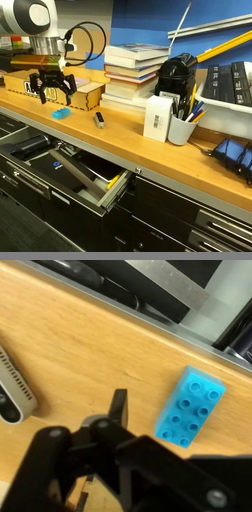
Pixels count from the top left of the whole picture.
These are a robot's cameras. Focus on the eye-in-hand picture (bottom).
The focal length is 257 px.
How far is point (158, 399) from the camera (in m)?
0.243
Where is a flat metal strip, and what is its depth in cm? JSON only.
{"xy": [173, 281], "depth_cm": 31.0}
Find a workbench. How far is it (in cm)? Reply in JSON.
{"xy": [77, 354], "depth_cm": 22.7}
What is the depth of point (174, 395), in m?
0.230
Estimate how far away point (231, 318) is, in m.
0.358
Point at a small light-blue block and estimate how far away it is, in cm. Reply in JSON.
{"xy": [190, 408], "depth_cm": 22.5}
